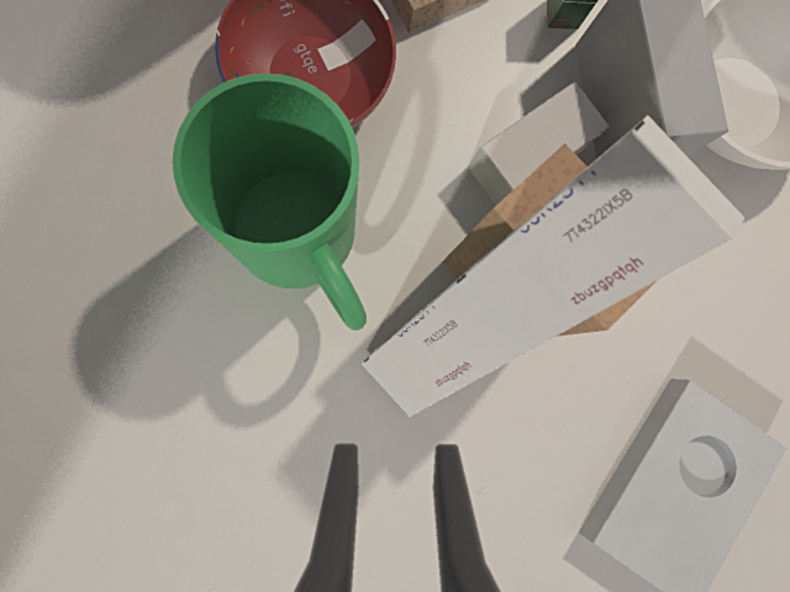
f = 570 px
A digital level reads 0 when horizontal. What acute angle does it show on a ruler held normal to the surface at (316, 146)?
0°.
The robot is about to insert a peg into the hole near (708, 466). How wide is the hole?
3.3cm.
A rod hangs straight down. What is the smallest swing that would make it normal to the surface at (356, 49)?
30°.
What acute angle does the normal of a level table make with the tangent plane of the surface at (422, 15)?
0°.
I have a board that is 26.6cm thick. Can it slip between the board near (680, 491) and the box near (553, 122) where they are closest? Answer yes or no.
No.
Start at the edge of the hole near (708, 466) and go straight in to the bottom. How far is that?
0.7cm.
